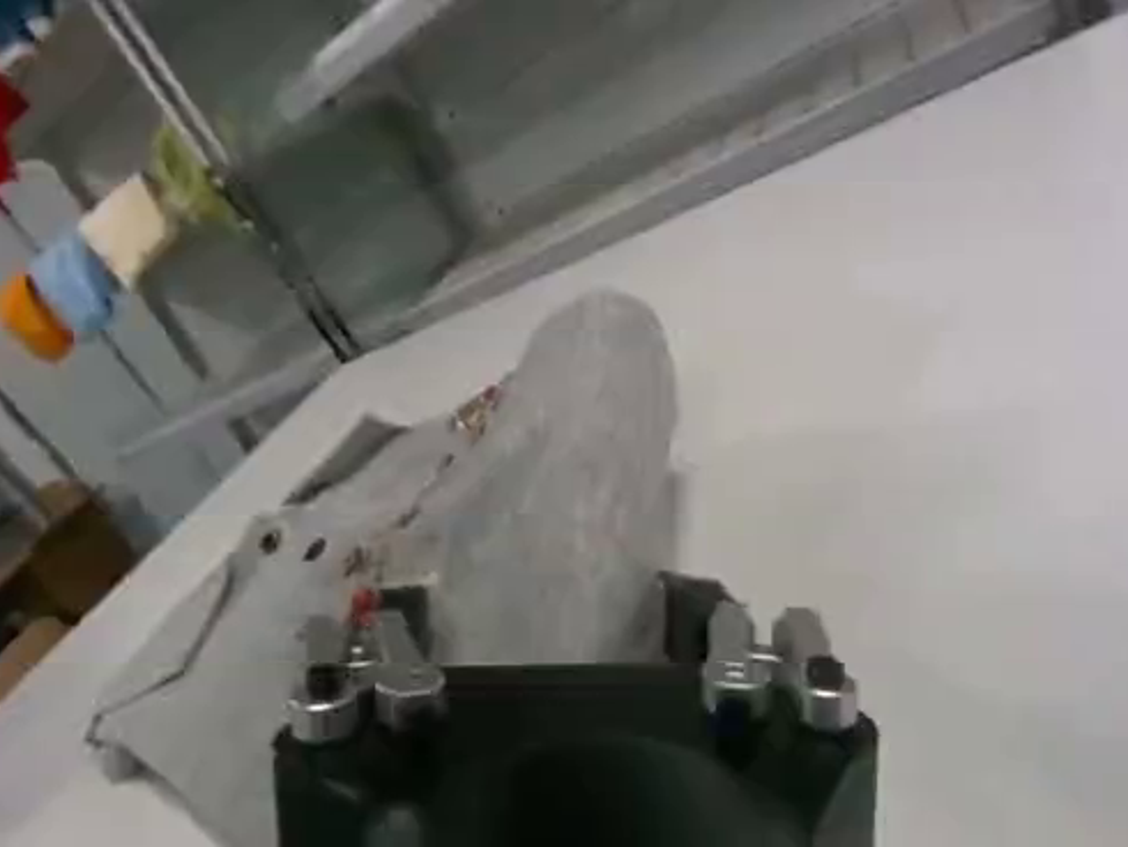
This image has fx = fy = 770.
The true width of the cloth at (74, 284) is 0.2 m.
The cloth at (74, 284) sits 1.5 m from the camera.
